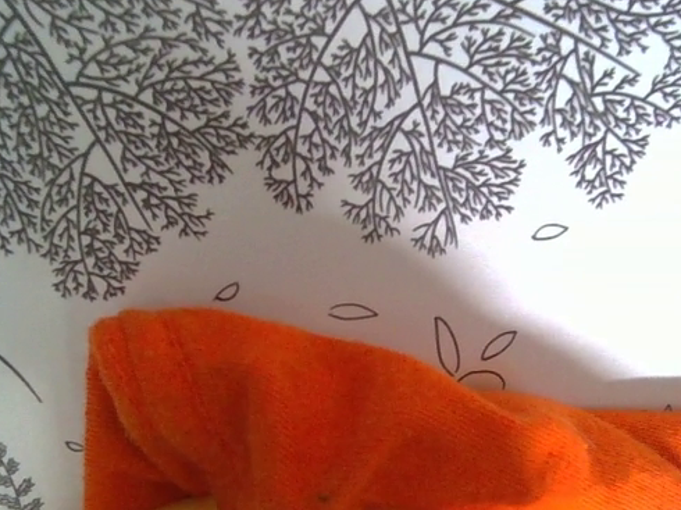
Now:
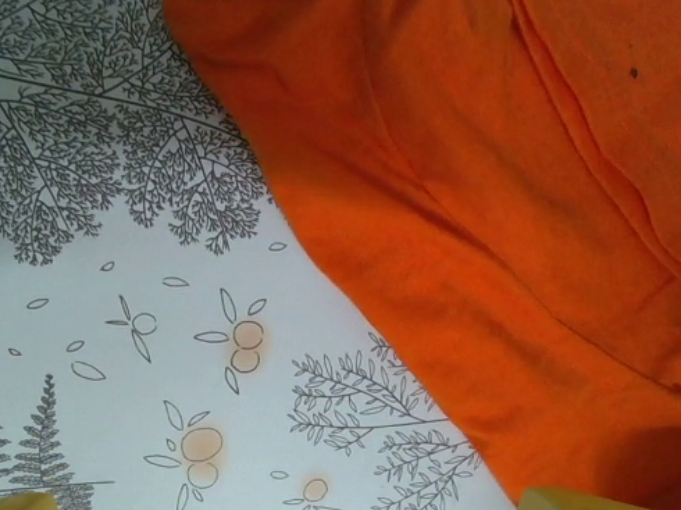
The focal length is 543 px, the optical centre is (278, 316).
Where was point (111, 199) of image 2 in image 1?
[229, 162]
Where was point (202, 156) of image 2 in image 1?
[415, 49]
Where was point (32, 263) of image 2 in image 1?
[88, 296]
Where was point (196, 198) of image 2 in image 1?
[399, 144]
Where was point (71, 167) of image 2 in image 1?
[143, 98]
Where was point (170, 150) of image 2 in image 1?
[347, 42]
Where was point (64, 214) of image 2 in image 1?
[139, 198]
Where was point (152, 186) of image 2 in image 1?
[310, 126]
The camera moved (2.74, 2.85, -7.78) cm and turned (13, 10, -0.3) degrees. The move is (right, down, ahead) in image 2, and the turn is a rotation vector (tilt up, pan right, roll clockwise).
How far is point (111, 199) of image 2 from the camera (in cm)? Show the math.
In image 1: (229, 162)
Lens distortion: small
With the camera's turn undone = (229, 162) rotated by (-13, -10, 0.3) degrees = (135, 286)
Shift in y = 286 - 199 = 87 px
Pixels from centre = 286 - 316 = -30 px
Depth = (focal length * move down - pixels from centre * move ahead) / shift = (543 * 2.85 - (-30) * (-7.78)) / 87 = (1547.55 - 233.4) / 87 = 1314.15 / 87 = 15.1 cm
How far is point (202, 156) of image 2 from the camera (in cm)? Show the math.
In image 1: (415, 49)
Lens distortion: small
With the camera's turn undone = (415, 49) rotated by (-13, -10, 0.3) degrees = (311, 194)
Shift in x = 311 - 202 = 109 px
Pixels from centre = 311 - 278 = 33 px
Depth = (focal length * move right - pixels from centre * move ahead) / shift = (543 * 2.74 - 33 * (-7.78)) / 109 = (1487.82 - (-256.74)) / 109 = 1744.56 / 109 = 16.0 cm
